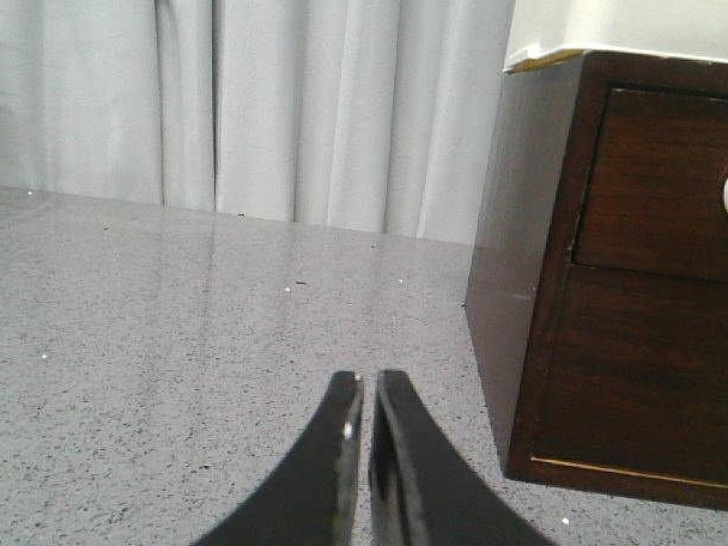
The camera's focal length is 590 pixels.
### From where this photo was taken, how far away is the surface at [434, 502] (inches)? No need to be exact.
3

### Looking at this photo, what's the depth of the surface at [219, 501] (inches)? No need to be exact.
10

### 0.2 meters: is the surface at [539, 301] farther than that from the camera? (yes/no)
yes

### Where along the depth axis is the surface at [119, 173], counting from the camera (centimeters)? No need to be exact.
75

